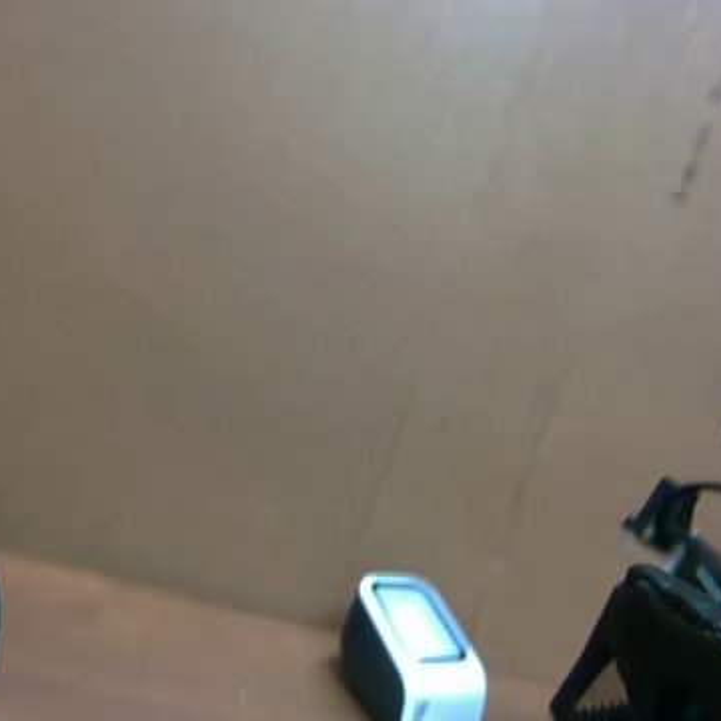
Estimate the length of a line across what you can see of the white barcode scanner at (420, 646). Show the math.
True size ≈ 11.2 cm
Endpoints: (341, 646), (471, 646)
Size in pixels = 471 - 341 = 130 px
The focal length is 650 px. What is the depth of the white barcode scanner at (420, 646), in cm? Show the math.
Depth = focal length · true size / size in pixels = 650 · 11.2 / 130 = 56.0 cm
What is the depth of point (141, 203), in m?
0.603
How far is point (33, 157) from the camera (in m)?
0.592
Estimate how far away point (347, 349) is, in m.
0.632
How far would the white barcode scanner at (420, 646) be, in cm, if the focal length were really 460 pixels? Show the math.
Depth = focal length · true size / size in pixels = 460 · 11.2 / 130 = 39.6 cm
